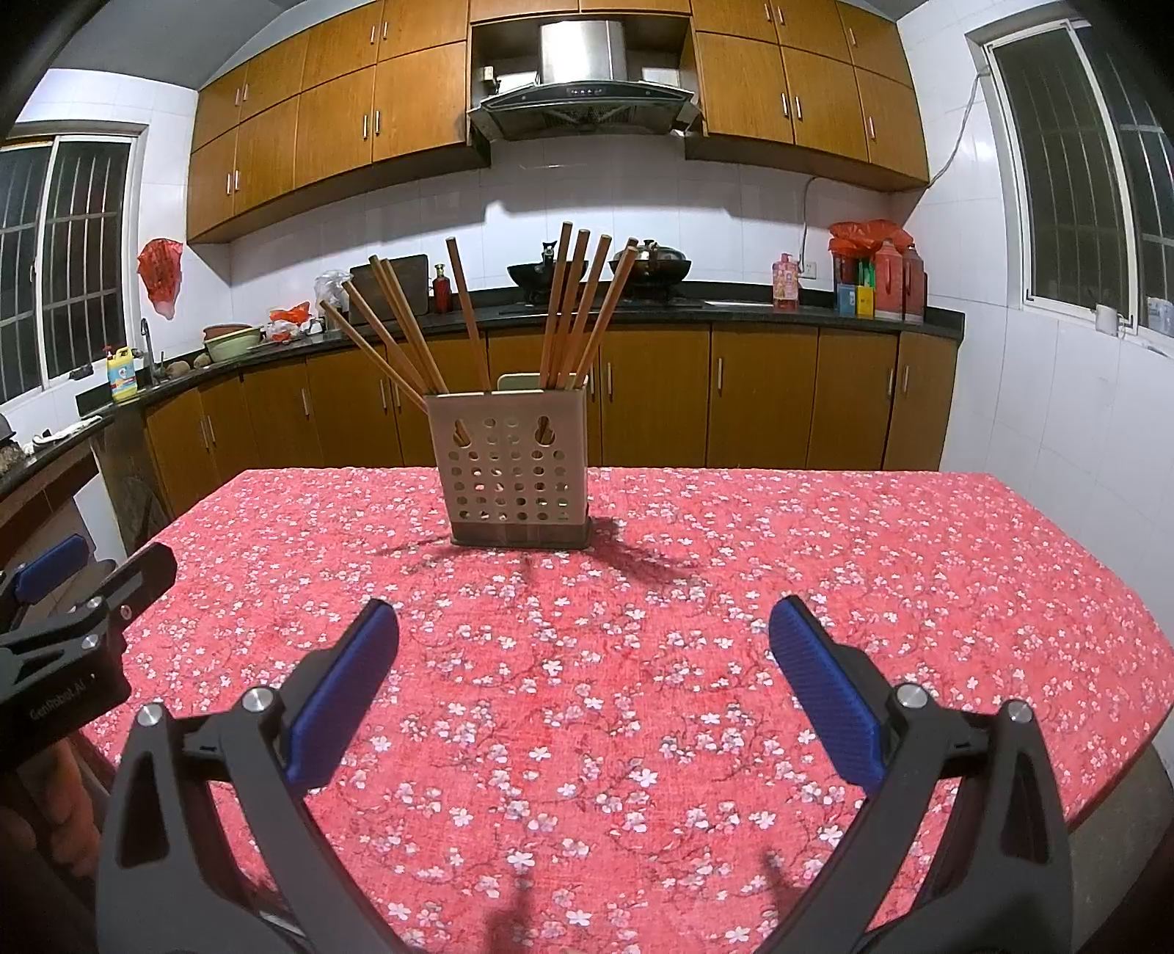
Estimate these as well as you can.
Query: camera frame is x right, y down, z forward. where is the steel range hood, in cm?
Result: (-0.1, -140.3, 118.5)
